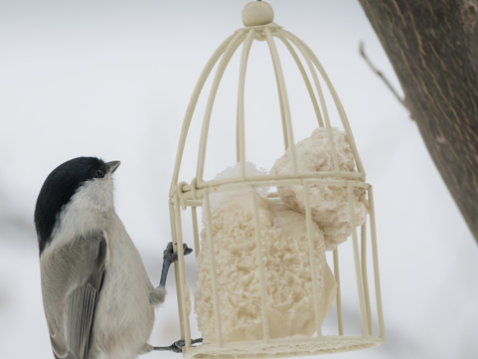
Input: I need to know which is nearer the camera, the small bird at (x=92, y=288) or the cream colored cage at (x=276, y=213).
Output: cream colored cage
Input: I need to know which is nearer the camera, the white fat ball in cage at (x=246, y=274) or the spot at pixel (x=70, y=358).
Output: white fat ball in cage at (x=246, y=274)
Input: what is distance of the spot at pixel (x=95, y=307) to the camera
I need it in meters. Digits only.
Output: 0.391
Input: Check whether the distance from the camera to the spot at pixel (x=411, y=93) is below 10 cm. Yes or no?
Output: no
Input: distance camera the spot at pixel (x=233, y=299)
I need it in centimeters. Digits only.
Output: 32.7
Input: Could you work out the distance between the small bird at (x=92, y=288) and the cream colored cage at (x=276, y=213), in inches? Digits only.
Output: 3.6
